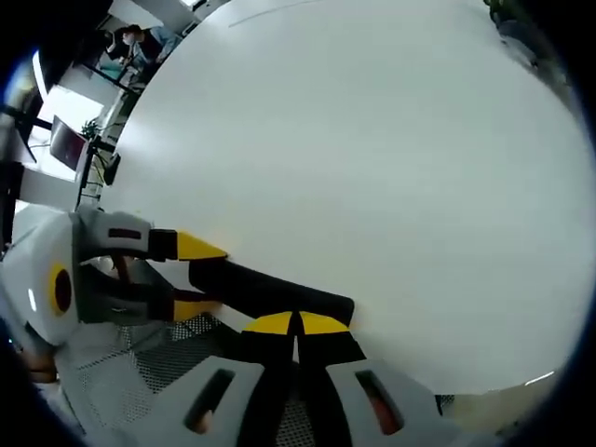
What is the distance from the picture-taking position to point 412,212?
0.391ft

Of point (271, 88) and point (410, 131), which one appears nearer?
point (410, 131)

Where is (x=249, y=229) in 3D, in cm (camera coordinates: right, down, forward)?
(-4.1, 0.4, 16.5)

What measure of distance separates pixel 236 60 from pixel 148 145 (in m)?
0.237

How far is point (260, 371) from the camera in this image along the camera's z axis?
0.179 ft

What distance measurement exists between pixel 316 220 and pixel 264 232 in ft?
0.144

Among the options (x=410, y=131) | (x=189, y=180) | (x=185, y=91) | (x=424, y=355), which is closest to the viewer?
(x=424, y=355)

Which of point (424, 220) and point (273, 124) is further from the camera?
point (273, 124)

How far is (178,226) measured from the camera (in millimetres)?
206

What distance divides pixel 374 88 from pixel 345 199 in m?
0.112

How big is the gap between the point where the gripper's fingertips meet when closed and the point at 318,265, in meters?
0.028

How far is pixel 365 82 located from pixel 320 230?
147mm

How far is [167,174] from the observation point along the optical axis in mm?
234

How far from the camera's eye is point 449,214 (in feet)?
0.353

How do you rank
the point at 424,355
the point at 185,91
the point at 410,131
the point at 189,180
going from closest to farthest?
the point at 424,355, the point at 410,131, the point at 189,180, the point at 185,91

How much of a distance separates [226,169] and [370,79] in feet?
0.556

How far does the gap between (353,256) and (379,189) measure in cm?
5.1

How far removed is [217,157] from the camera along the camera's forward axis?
0.194 metres

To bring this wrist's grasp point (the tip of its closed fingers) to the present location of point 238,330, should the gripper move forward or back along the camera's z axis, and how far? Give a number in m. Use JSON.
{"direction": "forward", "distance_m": 0.029}

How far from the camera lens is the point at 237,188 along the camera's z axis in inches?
6.96

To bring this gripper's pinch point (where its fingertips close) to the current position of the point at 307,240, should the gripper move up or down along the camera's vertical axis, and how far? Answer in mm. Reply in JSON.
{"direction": "up", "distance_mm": 43}

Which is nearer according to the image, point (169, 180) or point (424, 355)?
point (424, 355)

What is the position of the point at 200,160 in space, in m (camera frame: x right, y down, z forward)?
(-0.114, -0.076, 0.206)

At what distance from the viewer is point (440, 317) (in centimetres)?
10.0

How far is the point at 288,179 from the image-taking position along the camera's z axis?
0.158 m

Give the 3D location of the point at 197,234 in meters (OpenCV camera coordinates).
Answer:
(-0.104, 0.010, 0.190)

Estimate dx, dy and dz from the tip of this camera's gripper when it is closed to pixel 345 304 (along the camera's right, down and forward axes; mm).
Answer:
(20, -2, -9)
